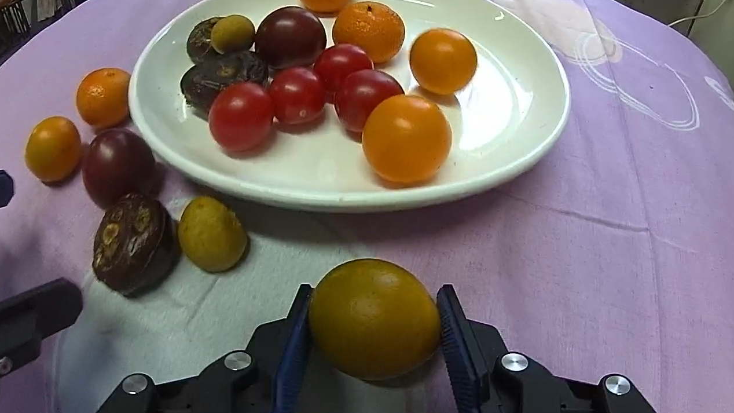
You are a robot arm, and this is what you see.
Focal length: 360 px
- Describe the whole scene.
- A white plate holds an assortment of small fruits in red, orange, dark brown and green, and more fruits lie beside it on a light purple cloth. In the foreground, a black two-jawed gripper has a yellowish-brown fruit between its jaws. Part of another dark mechanical piece shows at the left edge.
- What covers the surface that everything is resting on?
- It is covered with a light purple cloth.
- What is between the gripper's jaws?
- A round, yellow-brown fruit
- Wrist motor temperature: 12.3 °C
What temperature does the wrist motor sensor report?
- 12.3 °C
- Does the yellow-brown fruit located at (374, 320) measure less than 1.5 cm from side to side?
- No
